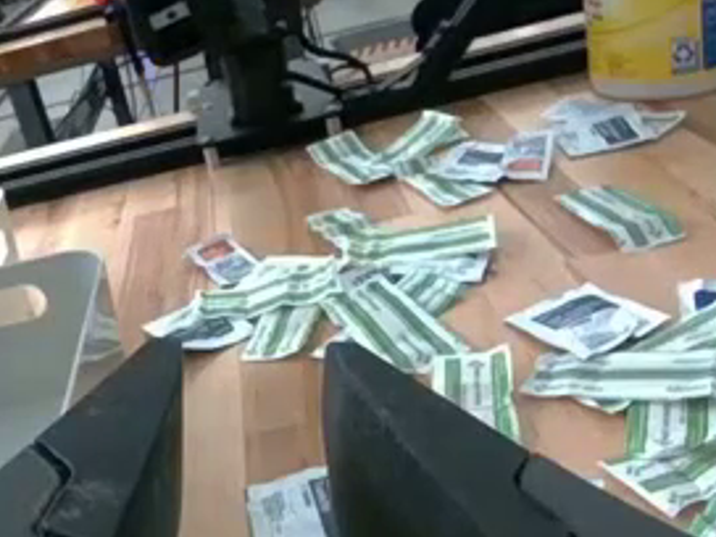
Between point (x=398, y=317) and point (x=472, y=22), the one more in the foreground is point (x=398, y=317).
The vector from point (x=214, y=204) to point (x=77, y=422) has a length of 61.3 centimeters.
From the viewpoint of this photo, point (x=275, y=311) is 50.0 centimeters away.
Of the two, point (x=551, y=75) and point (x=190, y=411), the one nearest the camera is point (x=190, y=411).
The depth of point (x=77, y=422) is 7.6 centimeters.
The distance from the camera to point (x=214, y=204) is 67.9 centimeters.
